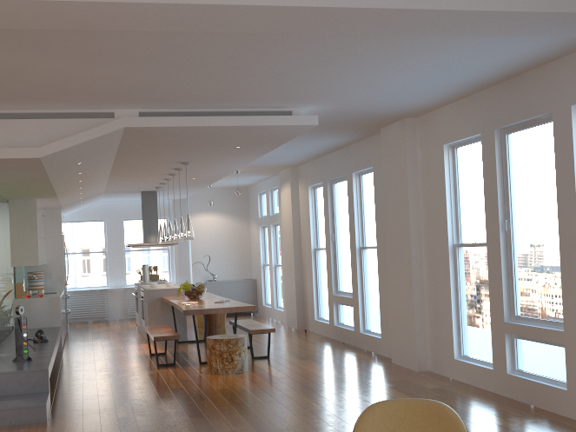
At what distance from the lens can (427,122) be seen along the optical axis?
26.6ft

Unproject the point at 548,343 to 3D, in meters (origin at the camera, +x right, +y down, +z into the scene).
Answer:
(2.08, 1.02, 6.23)

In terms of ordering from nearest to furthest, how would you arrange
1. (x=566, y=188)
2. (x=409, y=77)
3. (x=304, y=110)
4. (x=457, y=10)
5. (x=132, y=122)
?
(x=457, y=10)
(x=566, y=188)
(x=409, y=77)
(x=132, y=122)
(x=304, y=110)

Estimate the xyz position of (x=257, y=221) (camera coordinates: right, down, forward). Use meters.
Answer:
(-0.63, 0.11, 15.94)

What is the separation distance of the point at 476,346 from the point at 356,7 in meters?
4.31

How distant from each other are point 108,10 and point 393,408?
237cm

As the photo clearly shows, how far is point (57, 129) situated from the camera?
679 centimetres

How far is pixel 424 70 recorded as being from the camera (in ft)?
19.8

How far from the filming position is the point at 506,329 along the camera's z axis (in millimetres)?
6718

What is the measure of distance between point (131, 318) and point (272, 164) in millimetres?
5949

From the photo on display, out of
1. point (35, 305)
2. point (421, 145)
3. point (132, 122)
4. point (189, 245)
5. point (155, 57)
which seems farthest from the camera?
point (189, 245)

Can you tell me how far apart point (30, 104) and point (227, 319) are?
9270mm

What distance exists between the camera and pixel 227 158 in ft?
31.5

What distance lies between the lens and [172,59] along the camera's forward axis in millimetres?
5245

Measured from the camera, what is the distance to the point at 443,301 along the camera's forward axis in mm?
7868

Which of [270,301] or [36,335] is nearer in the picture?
[36,335]

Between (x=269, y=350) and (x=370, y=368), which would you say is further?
(x=269, y=350)

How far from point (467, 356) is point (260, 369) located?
244 centimetres

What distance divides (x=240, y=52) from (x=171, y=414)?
3203 mm

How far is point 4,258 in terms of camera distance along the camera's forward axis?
10306 millimetres

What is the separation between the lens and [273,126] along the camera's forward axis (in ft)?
23.8

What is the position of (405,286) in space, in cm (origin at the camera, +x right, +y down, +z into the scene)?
(128, 77, 846)
